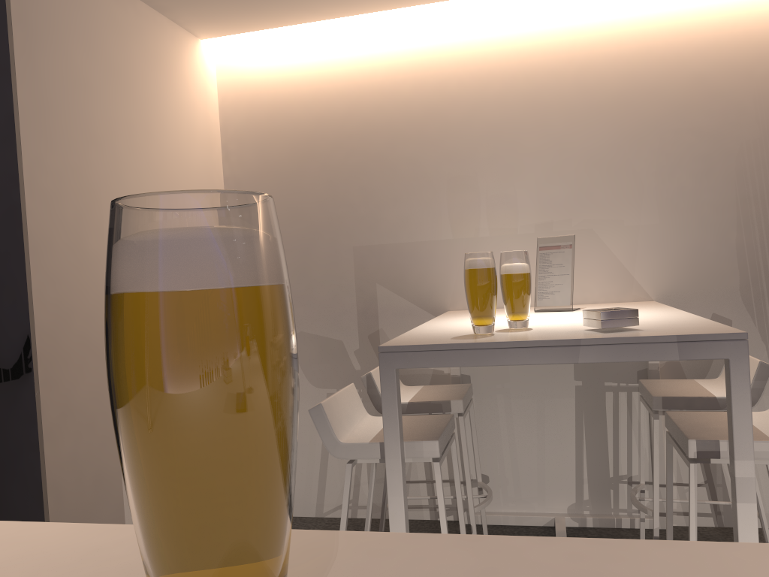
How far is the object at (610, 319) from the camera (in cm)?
202.0
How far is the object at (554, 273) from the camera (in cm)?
294.9
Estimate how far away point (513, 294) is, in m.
2.18
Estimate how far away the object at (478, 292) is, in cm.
213.1
